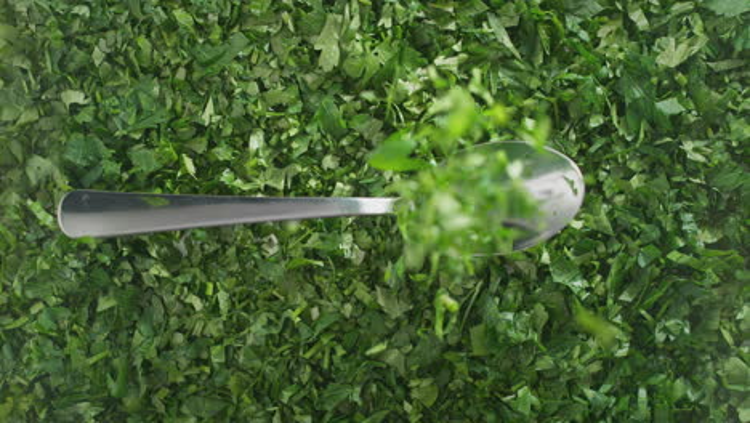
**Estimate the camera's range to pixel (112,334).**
37.1 cm.

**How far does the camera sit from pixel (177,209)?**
34.9 cm.

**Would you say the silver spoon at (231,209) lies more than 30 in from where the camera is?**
Nope.

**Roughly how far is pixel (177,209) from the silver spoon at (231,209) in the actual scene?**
1.8 cm.

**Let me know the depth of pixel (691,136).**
37.0 cm.

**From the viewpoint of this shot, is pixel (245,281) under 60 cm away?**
Yep.

